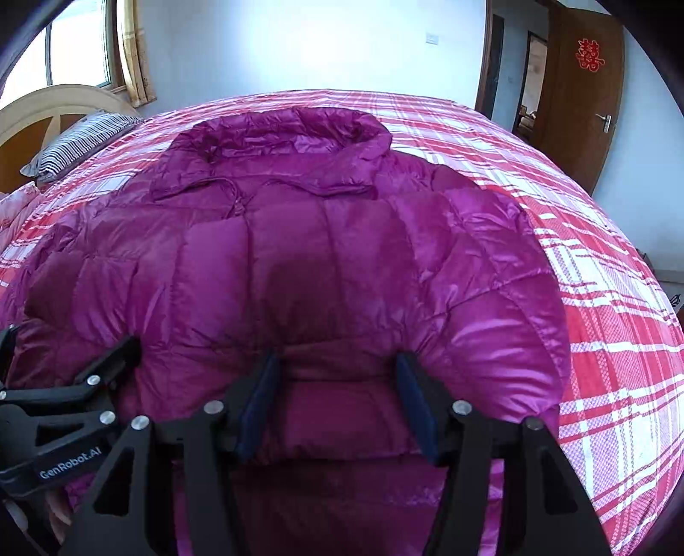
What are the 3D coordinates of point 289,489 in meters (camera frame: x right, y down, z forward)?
(-0.018, 0.081, 0.083)

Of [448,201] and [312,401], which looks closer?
[312,401]

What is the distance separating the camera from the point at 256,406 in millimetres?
80

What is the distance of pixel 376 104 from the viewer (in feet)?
1.954

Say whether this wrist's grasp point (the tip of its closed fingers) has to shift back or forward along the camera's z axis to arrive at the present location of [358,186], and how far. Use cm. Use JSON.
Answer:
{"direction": "forward", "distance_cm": 5.8}

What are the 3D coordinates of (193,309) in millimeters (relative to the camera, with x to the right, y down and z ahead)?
(-72, 10, 121)

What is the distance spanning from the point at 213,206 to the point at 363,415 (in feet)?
0.627

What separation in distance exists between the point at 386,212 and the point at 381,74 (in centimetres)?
206.7

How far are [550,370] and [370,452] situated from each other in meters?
0.095

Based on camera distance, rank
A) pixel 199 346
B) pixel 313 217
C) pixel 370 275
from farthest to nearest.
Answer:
pixel 313 217 → pixel 370 275 → pixel 199 346

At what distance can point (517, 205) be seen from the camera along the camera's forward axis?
16.1 centimetres

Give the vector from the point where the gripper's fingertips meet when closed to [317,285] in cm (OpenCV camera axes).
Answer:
(-0.9, -3.9, 0.0)

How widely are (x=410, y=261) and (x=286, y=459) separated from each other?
0.115m

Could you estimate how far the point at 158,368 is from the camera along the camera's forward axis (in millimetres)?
105

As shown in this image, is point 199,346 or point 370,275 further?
point 370,275

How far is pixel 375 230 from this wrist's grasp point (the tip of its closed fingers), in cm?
7.8

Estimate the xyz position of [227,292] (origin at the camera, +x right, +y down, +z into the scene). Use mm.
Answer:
(-54, 1, 125)

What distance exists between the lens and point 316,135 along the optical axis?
250 millimetres

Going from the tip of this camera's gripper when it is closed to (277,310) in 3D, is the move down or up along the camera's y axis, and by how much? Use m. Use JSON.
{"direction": "up", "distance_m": 0.027}

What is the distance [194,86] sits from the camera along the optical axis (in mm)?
1441

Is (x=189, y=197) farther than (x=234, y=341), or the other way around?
(x=189, y=197)

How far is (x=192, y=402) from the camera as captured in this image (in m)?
0.096

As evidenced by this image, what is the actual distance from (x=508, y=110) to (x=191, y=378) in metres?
4.430

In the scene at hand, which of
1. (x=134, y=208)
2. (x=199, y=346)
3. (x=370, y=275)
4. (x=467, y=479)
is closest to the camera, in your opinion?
(x=467, y=479)

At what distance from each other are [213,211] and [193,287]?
0.293 feet

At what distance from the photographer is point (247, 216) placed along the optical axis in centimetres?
16.2

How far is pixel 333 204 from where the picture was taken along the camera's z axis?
163 mm
